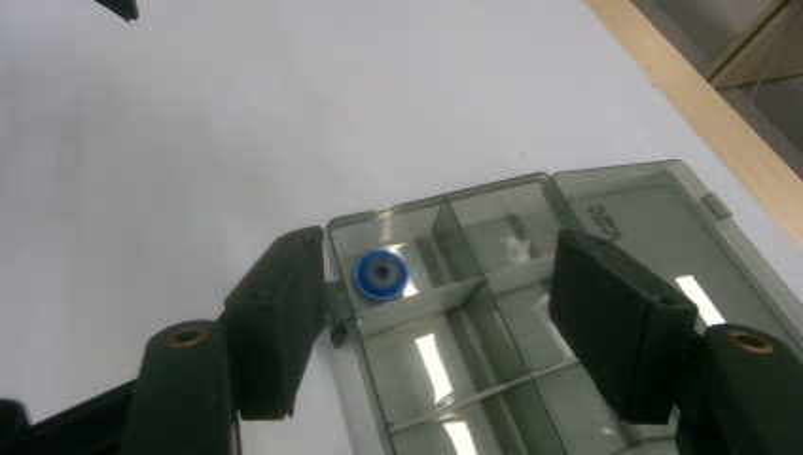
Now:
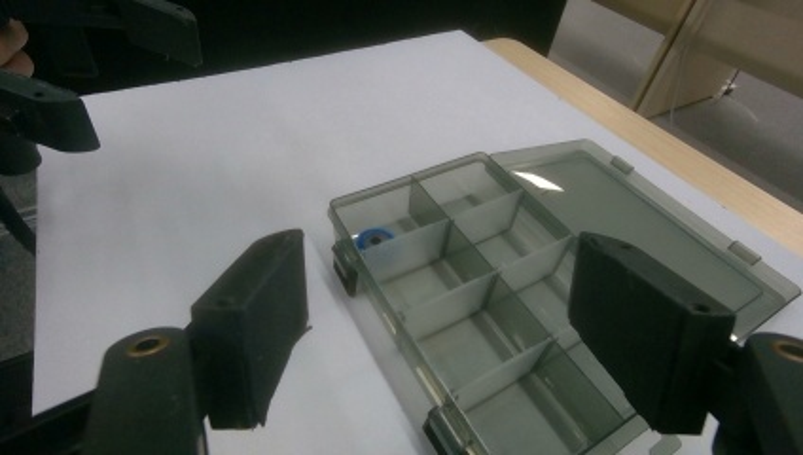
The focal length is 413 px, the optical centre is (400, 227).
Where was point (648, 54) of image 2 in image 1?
[752, 8]
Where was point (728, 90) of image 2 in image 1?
out of view
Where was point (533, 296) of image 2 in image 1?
[565, 382]
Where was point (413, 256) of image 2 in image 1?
[425, 308]
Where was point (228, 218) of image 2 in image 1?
[201, 199]
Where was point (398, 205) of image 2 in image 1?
[418, 227]
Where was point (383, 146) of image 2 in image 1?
[415, 122]
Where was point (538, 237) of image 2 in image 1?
hidden
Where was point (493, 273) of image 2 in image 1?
[526, 379]
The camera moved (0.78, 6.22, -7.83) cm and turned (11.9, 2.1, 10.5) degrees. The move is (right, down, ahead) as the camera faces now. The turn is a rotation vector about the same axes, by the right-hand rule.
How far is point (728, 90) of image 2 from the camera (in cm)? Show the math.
In image 1: out of view, so can't triangulate
Depth by eye ~ 183.7 cm
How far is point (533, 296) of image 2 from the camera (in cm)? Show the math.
In image 1: (565, 382)
Lens distortion: small
Without the rotation = (565, 382) rotated by (-11.9, -2.1, -10.5) degrees = (599, 450)
Shift in y = 450 - 296 = 154 px
Pixels from centre = 450 - 227 = 223 px
Depth = (focal length * move down - pixels from centre * move ahead) / shift = (413 * 6.22 - 223 * (-7.83)) / 154 = (2568.86 - (-1746.09)) / 154 = 4314.95 / 154 = 28.0 cm
